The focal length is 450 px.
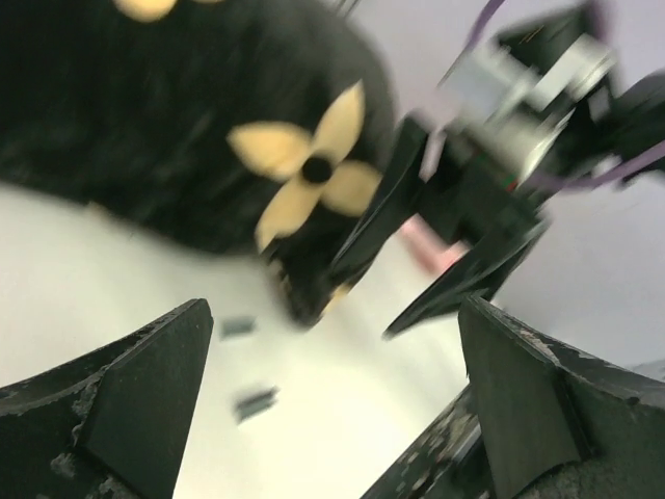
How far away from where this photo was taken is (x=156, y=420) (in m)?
0.10

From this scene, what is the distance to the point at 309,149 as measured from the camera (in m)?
0.39

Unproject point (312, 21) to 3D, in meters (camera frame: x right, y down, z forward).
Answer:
(-0.018, -0.204, 0.400)

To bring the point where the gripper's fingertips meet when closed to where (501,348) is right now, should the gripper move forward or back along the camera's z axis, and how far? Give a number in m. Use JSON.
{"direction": "back", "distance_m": 0.039}

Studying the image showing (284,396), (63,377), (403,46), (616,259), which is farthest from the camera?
(403,46)

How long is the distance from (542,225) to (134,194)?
0.32 metres

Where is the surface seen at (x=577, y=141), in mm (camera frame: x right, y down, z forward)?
(168, -74, 303)

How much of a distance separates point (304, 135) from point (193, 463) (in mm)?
277

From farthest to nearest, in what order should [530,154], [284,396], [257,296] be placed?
[257,296] → [284,396] → [530,154]

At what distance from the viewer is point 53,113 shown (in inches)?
12.66

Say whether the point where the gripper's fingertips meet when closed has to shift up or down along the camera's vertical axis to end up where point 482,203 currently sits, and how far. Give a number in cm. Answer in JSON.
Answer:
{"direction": "up", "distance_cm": 4.8}

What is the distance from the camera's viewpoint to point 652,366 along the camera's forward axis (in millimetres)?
427

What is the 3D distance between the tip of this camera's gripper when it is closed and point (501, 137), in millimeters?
157

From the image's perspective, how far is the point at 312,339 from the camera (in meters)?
0.47

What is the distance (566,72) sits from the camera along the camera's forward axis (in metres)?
0.21

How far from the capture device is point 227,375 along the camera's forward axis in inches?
15.49

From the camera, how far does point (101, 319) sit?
358 millimetres

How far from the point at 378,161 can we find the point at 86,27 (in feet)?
0.82

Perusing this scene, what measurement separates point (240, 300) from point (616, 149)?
1.115 ft

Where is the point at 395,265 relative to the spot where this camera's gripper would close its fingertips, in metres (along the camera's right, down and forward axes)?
(0.088, 0.004, 0.485)

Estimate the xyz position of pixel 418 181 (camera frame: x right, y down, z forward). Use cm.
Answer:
(6.1, -4.8, 31.9)

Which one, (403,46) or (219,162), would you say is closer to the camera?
(219,162)

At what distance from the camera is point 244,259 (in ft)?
1.57

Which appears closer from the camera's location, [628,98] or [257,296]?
[628,98]

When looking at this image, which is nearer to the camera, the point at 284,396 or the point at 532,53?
the point at 532,53

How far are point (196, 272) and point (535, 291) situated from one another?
0.60 m

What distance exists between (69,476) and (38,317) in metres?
0.32
